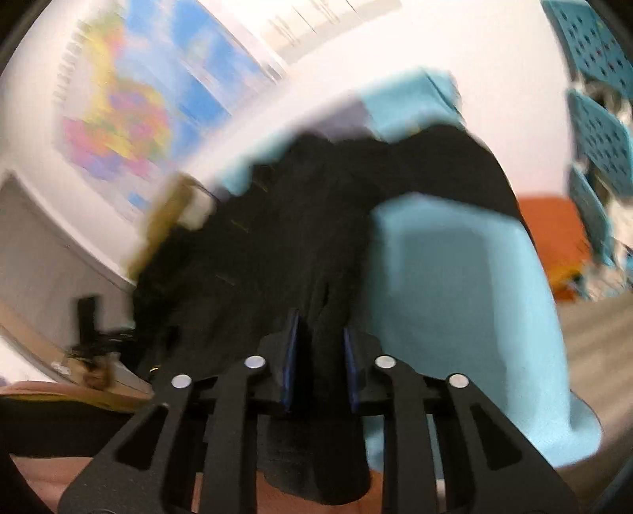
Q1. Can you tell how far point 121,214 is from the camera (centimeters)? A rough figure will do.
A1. roughly 84 cm

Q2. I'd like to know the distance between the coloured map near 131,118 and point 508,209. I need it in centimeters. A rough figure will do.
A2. roughly 84 cm

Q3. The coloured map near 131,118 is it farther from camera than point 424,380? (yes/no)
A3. yes

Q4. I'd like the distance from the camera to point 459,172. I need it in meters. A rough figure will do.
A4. roughly 0.19 m

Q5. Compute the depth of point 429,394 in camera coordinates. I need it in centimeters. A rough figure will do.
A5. roughly 6 cm

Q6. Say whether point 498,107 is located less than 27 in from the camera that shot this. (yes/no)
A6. yes

